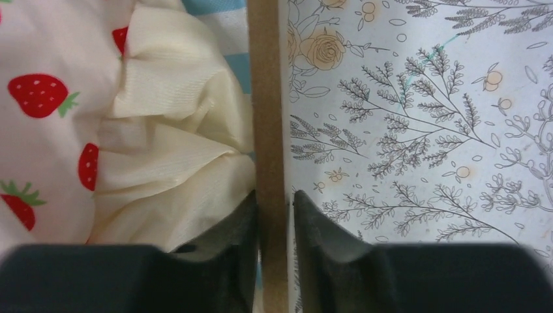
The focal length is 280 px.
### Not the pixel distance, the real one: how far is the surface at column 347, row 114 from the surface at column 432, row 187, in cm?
Close to 8.8 cm.

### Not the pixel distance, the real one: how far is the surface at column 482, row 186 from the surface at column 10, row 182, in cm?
Close to 27.0 cm.

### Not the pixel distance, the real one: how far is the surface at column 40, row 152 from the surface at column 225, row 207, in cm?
Close to 7.0 cm.

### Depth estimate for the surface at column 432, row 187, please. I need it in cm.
22.0 cm, roughly.

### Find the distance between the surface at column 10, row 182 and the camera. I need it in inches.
3.5 in.

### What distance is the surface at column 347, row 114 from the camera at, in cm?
The camera is 22.2 cm from the surface at column 347, row 114.

